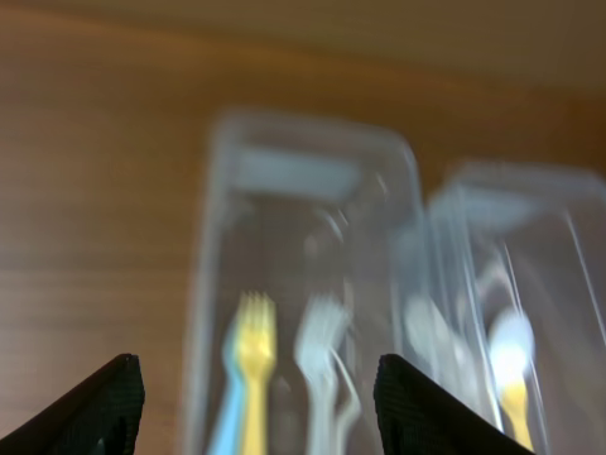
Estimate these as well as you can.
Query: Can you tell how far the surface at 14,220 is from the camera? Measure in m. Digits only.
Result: 0.286
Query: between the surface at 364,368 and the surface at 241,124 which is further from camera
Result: surface at 364,368
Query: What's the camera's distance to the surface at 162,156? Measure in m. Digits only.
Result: 0.337
